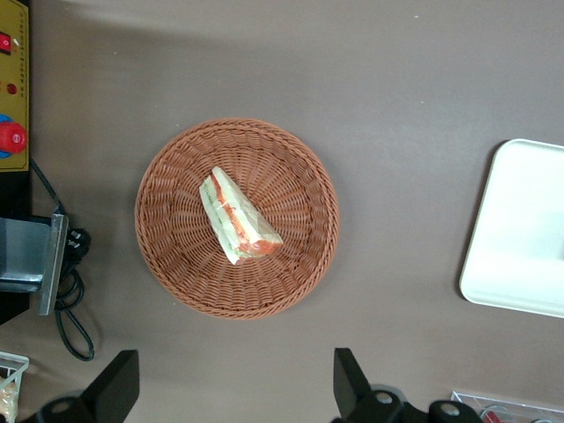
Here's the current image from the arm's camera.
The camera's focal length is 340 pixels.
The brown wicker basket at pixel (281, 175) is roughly 11.4 inches across.
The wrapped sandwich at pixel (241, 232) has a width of 2.5 inches.
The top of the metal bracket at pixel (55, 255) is 3.8 inches above the table.
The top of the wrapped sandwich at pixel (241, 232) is 4.4 inches above the table.
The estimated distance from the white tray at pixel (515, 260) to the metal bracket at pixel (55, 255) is 27.1 inches.
